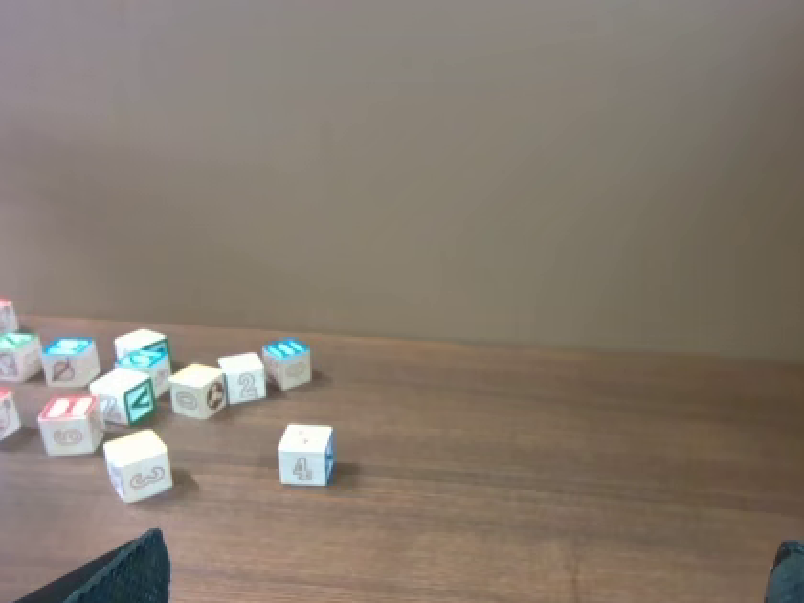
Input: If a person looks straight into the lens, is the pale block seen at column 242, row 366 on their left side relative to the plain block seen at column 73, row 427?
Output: yes
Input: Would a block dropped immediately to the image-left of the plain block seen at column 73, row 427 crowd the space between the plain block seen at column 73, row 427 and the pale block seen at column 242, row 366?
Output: no
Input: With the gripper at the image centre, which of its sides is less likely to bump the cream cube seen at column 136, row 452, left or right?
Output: right
